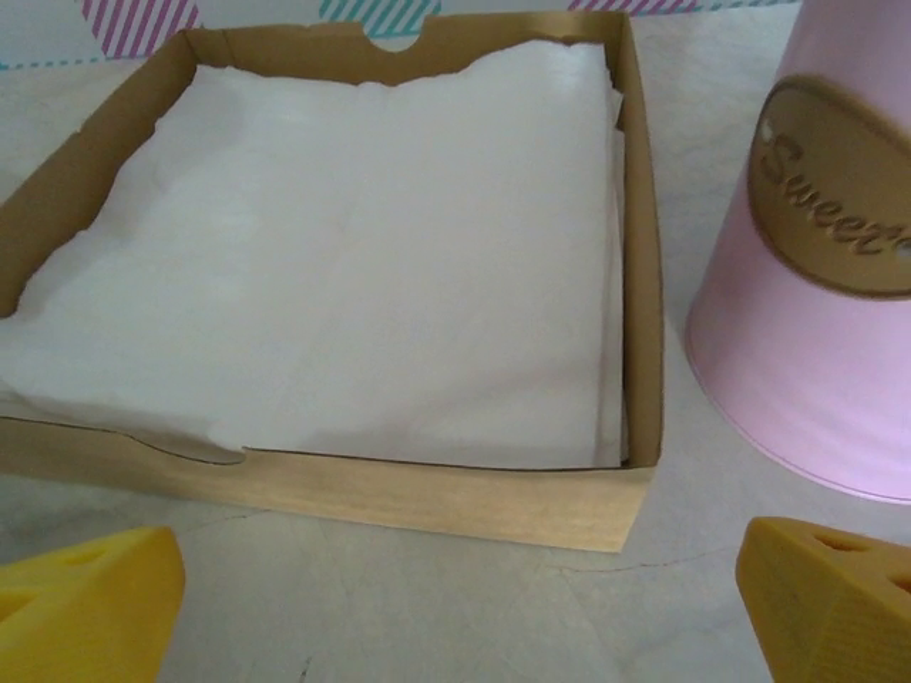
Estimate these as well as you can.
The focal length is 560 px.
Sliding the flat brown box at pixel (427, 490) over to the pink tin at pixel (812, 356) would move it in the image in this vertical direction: up.
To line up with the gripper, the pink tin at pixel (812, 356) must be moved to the left in this image.
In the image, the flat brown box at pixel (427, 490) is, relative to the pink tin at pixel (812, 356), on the left.
